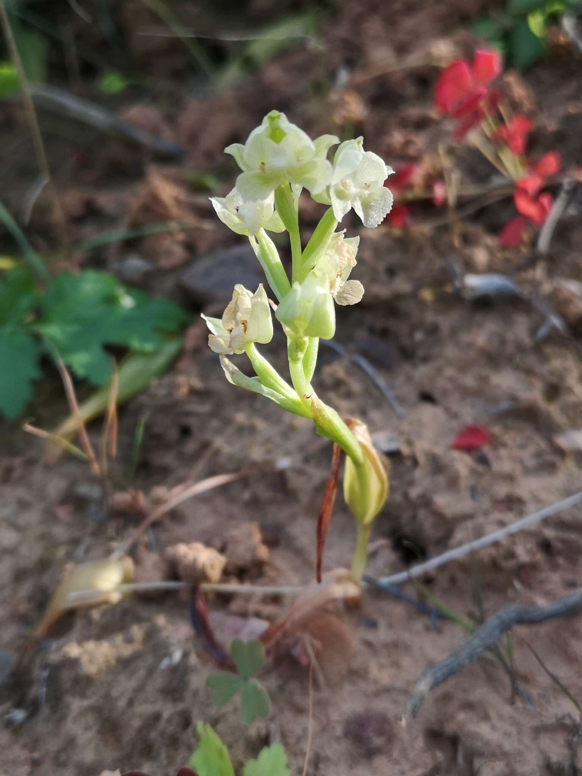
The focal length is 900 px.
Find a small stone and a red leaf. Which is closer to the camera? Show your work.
Small stone: at (221, 274), depth ≈ 33.8 cm
Red leaf: at (327, 504), depth ≈ 21.4 cm
Compare the depths: 21.4 < 33.8
Closer to the camera: red leaf
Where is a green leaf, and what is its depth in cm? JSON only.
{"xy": [102, 321], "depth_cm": 31.9}
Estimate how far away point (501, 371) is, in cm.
29.4
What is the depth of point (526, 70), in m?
0.384
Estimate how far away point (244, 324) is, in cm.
19.5
